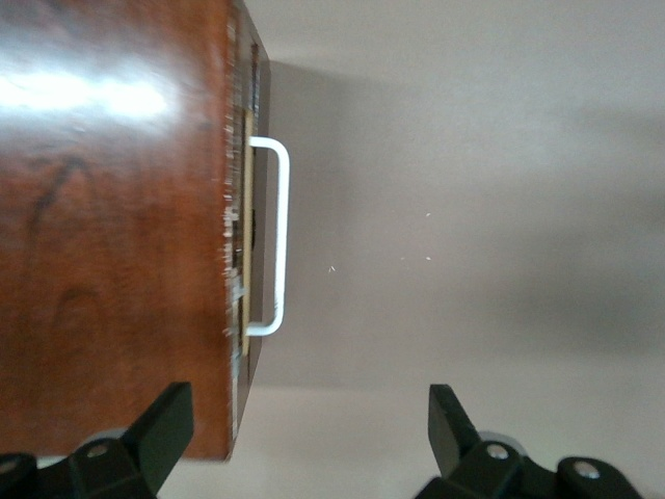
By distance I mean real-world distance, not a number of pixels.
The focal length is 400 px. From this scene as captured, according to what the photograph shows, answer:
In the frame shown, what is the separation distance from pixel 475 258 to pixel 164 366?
0.38 m

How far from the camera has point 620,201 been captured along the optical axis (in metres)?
0.51

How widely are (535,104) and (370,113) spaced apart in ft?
0.65

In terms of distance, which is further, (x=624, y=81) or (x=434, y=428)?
(x=624, y=81)

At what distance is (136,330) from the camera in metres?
0.29

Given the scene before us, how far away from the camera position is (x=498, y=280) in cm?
52.1

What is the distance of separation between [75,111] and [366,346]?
408 mm

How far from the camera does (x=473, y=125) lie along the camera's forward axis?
0.48 metres

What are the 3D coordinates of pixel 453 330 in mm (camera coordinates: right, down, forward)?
(156, 101, 534)

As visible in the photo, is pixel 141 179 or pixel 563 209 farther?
pixel 563 209

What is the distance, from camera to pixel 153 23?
0.24m

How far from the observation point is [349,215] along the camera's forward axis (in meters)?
0.49

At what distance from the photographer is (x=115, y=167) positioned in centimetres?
26.0

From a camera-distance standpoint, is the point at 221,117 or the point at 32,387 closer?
the point at 221,117

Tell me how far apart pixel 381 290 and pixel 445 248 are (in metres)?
0.10

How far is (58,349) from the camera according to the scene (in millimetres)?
287

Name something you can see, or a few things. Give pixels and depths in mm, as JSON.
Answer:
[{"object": "box", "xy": [115, 208], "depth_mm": 266}, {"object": "handle", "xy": [282, 240], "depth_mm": 335}]

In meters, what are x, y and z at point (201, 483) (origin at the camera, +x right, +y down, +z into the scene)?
(-0.192, 0.327, 0.569)
